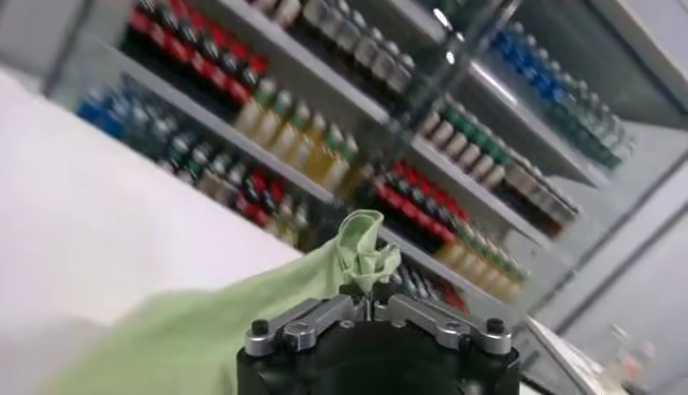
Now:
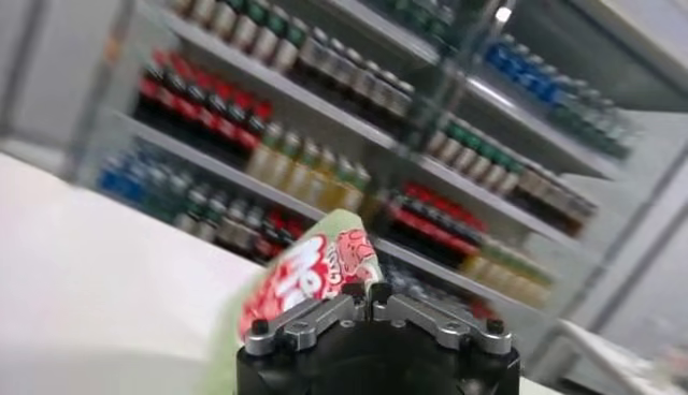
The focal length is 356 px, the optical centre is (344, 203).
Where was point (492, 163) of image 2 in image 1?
[484, 153]
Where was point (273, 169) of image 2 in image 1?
[262, 126]
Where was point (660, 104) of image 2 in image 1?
[657, 118]
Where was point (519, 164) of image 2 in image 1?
[510, 158]
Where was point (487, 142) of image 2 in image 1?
[481, 131]
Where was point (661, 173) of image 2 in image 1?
[646, 186]
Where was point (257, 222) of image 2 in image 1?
[239, 179]
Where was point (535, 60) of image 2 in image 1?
[542, 54]
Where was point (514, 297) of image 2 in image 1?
[485, 290]
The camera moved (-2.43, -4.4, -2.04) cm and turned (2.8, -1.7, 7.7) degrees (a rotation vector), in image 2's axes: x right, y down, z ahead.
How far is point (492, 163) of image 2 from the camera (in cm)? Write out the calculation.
In image 1: (484, 153)
Lens distortion: small
Without the rotation = (484, 153) rotated by (-2.8, 1.7, -7.7) degrees = (488, 151)
Parallax in y = 151 - 163 = -12 px
Pixels from centre = 151 - 203 = -52 px
Depth = (focal length * move down - pixels from centre * move ahead) / parallax = (356 * (-4.4) - (-52) * (-2.04)) / (-12) = (-1566.4 - 106.08) / (-12) = -1672.48 / (-12) = 139.4 cm
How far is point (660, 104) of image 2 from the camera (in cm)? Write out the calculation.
In image 1: (657, 118)
Lens distortion: small
Without the rotation = (657, 118) rotated by (-2.8, 1.7, -7.7) degrees = (658, 92)
Parallax in y = 92 - 104 = -12 px
Pixels from centre = 92 - 203 = -111 px
Depth = (focal length * move down - pixels from centre * move ahead) / parallax = (356 * (-4.4) - (-111) * (-2.04)) / (-12) = (-1566.4 - 226.44) / (-12) = -1792.84 / (-12) = 149.4 cm
